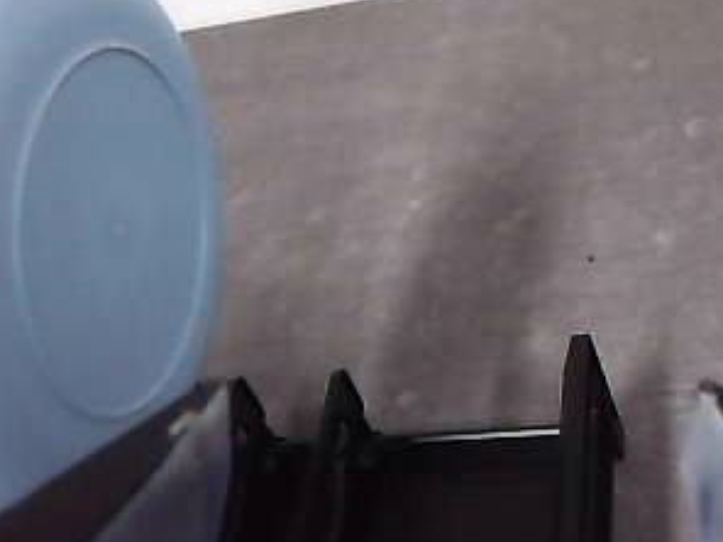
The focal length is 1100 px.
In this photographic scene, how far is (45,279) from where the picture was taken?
33.0 centimetres

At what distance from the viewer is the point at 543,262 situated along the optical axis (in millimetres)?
590

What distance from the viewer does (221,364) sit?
623 mm

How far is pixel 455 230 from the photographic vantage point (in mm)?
631

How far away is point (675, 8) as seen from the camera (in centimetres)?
69.4

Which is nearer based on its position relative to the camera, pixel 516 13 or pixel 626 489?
pixel 626 489

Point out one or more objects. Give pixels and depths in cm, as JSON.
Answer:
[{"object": "blue plate", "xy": [13, 211], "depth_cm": 31.5}, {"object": "rack", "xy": [470, 531], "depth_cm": 49.5}]

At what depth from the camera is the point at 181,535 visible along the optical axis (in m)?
0.12

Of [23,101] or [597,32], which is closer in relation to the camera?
[23,101]

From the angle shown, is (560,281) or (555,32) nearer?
(560,281)

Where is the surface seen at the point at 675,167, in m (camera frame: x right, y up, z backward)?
(0.176, 0.058, -0.602)

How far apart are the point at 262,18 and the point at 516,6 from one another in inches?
8.25

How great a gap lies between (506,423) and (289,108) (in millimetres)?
319

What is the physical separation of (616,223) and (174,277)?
0.933 feet

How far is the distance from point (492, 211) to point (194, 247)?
26.3cm

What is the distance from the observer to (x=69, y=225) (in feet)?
1.12

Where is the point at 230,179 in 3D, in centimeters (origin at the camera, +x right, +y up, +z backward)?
(-8.5, 6.1, -73.1)

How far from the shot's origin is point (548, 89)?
2.246ft
